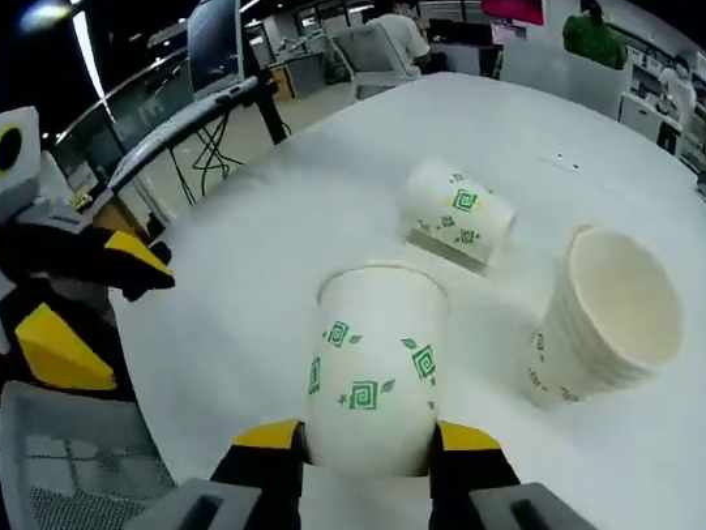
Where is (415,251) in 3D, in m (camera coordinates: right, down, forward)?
(0.057, -0.013, 0.247)

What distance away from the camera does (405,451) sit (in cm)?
7.6

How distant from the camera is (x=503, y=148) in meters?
0.35

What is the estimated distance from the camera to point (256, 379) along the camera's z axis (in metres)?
0.20

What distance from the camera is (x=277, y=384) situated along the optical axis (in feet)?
0.62

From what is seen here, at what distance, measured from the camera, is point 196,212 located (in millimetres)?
412

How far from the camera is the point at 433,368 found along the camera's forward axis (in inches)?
3.80

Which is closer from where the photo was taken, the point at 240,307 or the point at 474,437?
the point at 474,437

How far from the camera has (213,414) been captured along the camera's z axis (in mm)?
179

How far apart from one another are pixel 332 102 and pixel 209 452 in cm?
392.6

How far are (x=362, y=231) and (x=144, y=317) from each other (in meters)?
0.29

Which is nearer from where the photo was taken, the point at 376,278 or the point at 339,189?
the point at 376,278

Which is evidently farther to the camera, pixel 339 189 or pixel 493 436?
pixel 339 189

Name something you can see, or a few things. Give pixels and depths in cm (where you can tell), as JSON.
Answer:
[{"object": "monitor", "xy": [221, 28]}, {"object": "grey chair", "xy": [90, 478]}, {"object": "white paper cup", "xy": [372, 363], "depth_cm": 9.1}]

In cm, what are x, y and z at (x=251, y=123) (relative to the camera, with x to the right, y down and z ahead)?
(-150.3, -211.9, 348.4)

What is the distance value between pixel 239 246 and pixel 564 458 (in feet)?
1.23

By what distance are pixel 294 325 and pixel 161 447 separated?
0.586ft

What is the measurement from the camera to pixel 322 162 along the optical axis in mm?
406
